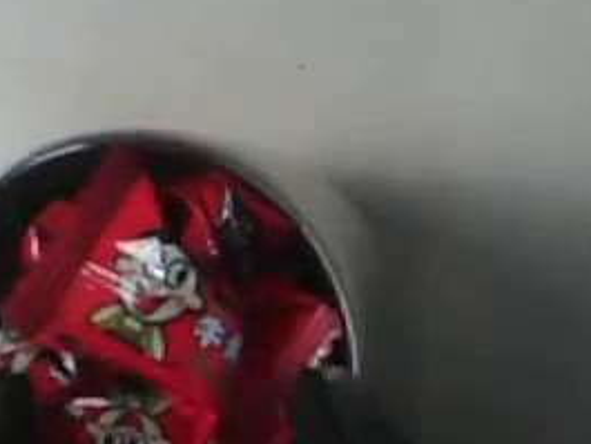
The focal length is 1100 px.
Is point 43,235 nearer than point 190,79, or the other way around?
point 43,235

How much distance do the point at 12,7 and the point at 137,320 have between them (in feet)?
0.378

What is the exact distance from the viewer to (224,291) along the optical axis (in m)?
0.144

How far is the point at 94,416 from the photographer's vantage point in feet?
0.484

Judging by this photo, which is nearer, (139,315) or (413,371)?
(139,315)

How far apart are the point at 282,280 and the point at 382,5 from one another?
8.9cm

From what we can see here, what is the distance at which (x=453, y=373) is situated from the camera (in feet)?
0.709

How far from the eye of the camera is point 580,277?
0.213m

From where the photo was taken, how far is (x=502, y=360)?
215mm

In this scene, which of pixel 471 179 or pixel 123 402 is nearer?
pixel 123 402

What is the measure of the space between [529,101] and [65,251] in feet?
0.345

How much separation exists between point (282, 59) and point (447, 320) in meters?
0.061

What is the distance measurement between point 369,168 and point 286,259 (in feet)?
0.240

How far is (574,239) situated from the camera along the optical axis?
0.699 feet

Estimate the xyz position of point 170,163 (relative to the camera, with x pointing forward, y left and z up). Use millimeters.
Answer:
(149, 17, 8)

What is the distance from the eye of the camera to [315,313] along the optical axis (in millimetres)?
149

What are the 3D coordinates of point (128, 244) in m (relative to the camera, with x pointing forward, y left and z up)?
(0.145, 0.022, -0.003)

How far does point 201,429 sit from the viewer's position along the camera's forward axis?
5.66 inches

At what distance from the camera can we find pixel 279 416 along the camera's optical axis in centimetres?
14.8

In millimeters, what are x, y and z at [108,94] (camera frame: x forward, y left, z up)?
(229, 39, 27)

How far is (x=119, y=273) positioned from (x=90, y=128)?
9.2 cm
